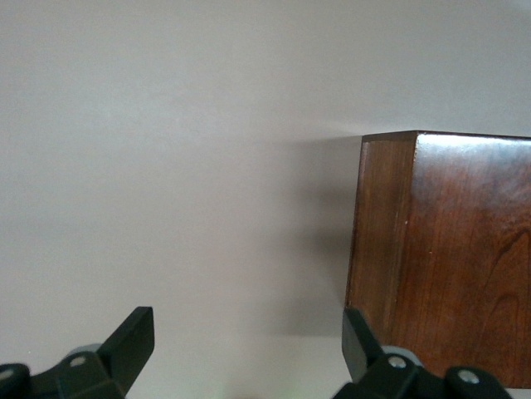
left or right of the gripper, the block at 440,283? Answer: Right.
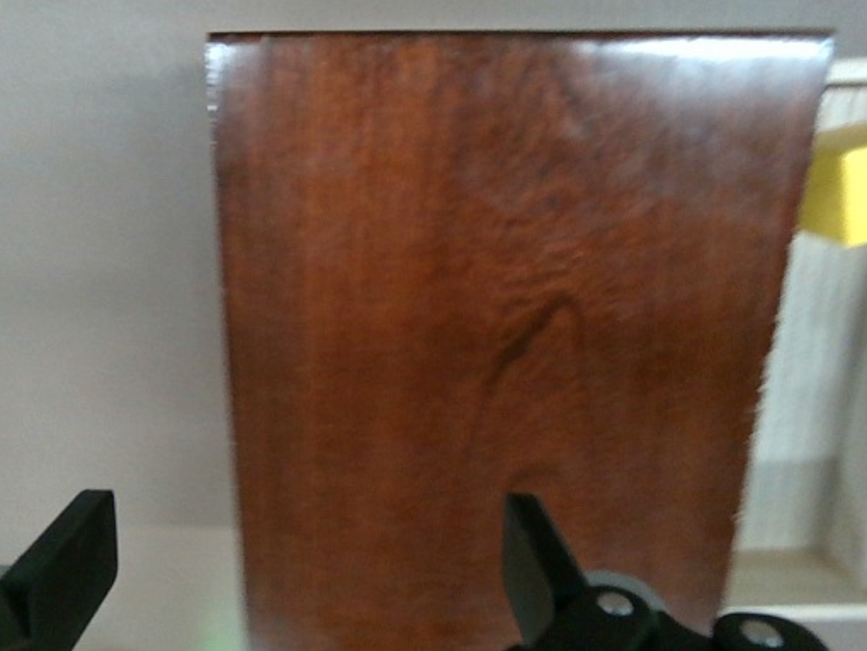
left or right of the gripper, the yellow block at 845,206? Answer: Right.
